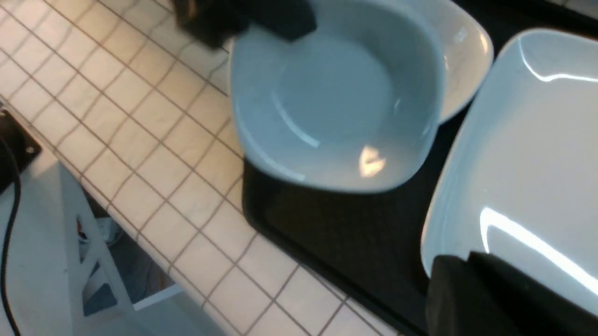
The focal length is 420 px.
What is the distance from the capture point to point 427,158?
14.43 inches

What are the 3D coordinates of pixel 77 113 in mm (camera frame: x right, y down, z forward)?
(-251, -69, 465)

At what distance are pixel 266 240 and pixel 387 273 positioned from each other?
0.360 feet

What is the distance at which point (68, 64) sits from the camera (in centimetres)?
48.5

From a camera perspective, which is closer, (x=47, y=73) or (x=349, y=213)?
(x=349, y=213)

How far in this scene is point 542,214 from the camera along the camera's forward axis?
33.3 centimetres

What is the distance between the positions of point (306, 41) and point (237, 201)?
0.632 ft

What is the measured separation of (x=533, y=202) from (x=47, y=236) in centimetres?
50.0

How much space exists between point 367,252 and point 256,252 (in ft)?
0.326

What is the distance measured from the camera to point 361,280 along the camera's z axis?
353 mm

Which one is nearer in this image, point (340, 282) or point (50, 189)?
point (340, 282)

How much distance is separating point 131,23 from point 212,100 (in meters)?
0.146

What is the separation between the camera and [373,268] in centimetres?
35.4

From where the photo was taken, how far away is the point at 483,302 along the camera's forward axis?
0.089 meters

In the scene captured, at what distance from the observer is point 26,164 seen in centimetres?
47.3

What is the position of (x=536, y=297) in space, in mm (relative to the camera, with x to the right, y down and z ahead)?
(48, 26, 90)

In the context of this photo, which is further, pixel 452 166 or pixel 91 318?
pixel 91 318

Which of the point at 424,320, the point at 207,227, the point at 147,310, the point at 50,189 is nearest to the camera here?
the point at 424,320

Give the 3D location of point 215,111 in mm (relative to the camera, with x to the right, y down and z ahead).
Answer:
(-93, -65, 427)

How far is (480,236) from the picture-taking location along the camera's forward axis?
1.113ft

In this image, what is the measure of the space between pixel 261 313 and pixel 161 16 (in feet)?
1.107

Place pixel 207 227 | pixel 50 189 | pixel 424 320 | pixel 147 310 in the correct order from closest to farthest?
pixel 424 320 < pixel 207 227 < pixel 50 189 < pixel 147 310

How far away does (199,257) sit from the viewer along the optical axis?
15.41 inches
